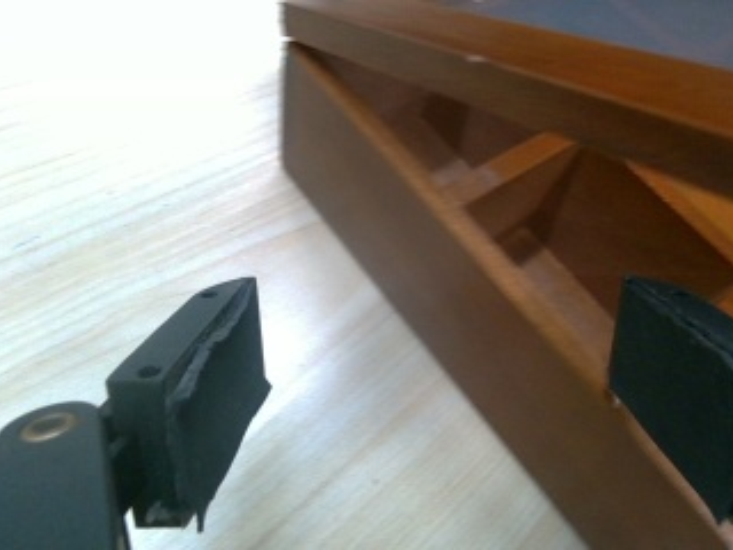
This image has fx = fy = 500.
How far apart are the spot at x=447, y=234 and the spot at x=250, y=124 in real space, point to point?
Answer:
10.6 centimetres.
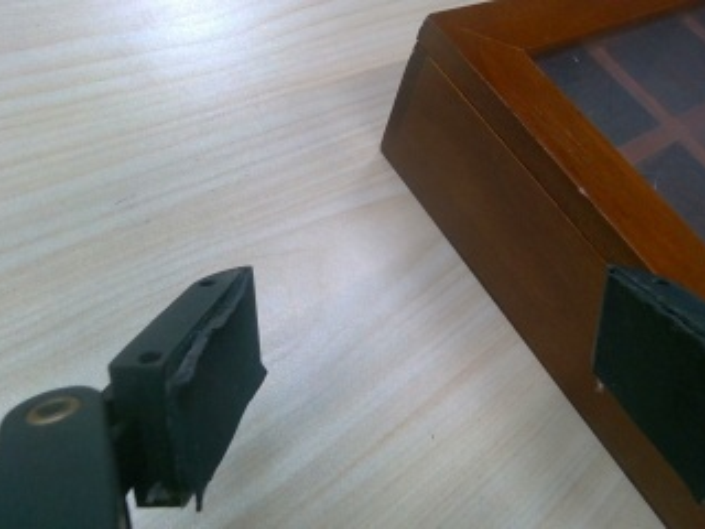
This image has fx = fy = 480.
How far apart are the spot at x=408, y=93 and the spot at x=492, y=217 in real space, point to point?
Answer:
5.4 centimetres.
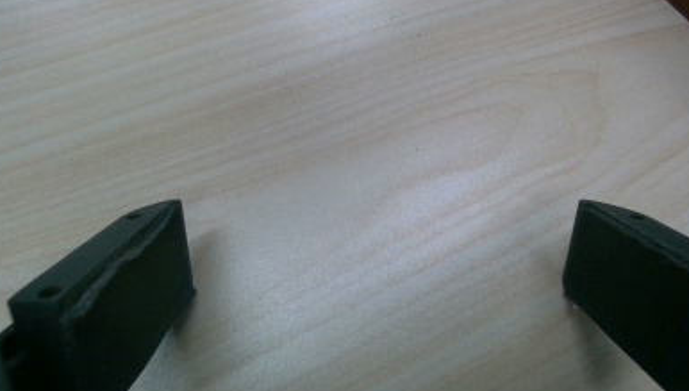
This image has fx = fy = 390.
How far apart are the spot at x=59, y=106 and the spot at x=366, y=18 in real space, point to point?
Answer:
10.5 centimetres.
